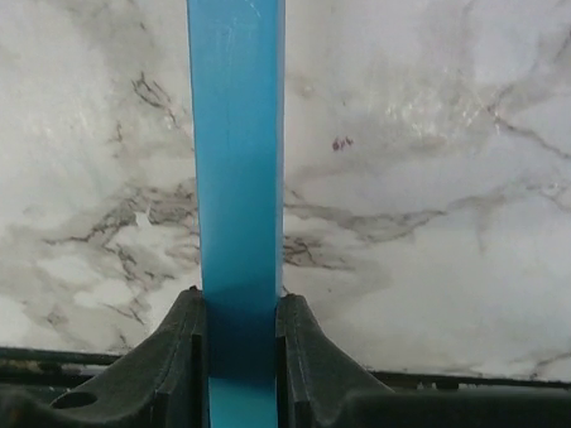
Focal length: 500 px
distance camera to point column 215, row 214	116 mm
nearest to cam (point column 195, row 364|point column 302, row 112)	Point column 195, row 364
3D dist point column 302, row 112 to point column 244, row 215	68 mm
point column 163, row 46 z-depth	166 mm
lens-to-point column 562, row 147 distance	175 mm
